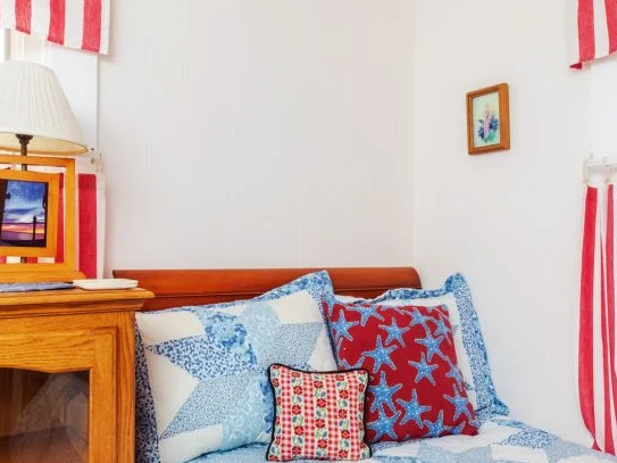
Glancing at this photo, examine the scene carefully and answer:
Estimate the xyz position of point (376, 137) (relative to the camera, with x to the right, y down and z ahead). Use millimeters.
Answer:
(288, -393, 2816)

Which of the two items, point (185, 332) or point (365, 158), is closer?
point (185, 332)

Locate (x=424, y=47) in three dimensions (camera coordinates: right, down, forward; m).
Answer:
(0.50, -0.79, 2.89)

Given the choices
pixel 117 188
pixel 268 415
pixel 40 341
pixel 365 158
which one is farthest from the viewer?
pixel 365 158

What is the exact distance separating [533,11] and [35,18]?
165 cm

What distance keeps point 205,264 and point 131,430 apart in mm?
893

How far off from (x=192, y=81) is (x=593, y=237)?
4.69 ft

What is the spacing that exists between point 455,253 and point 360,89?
0.77 m

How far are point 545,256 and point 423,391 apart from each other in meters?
0.69

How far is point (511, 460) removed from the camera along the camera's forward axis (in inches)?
72.9

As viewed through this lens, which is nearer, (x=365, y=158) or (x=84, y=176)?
(x=84, y=176)

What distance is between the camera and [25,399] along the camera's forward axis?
1.48m

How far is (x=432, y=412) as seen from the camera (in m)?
2.02

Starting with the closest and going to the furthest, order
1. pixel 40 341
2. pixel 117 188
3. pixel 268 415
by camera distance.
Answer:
pixel 40 341, pixel 268 415, pixel 117 188

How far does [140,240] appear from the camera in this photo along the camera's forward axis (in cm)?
223

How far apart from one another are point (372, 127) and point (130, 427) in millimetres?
1676

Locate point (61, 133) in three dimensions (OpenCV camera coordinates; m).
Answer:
(-0.61, -0.24, 1.71)

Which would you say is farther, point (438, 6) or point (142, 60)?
point (438, 6)

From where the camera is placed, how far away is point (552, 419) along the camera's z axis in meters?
2.29

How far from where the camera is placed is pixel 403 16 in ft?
9.54

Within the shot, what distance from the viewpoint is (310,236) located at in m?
2.63

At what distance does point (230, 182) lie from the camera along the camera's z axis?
7.97 feet

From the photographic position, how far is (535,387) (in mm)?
2344
